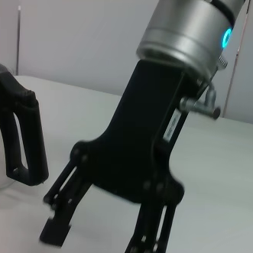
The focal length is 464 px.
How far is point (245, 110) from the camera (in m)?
0.843
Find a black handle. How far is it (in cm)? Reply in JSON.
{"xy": [18, 141], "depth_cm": 46.2}
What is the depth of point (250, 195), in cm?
56.2
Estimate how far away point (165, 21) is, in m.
0.321
